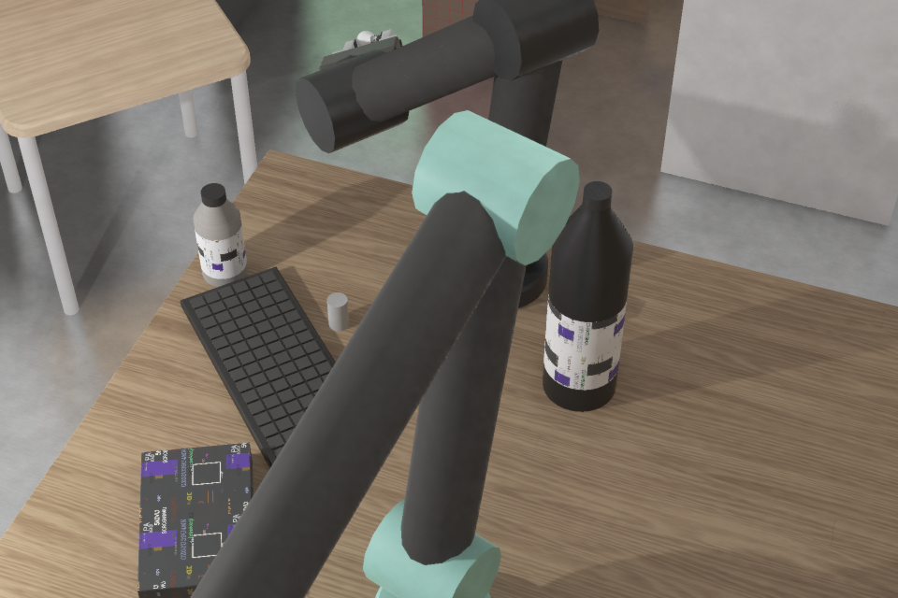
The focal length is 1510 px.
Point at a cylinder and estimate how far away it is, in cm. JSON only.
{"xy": [338, 311], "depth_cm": 184.0}
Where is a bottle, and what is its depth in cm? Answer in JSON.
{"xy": [220, 237], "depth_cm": 185.6}
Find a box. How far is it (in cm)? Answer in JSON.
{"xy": [188, 513], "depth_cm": 163.5}
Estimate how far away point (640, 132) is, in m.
3.20
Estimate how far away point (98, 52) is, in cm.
263.3
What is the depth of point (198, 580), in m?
1.58
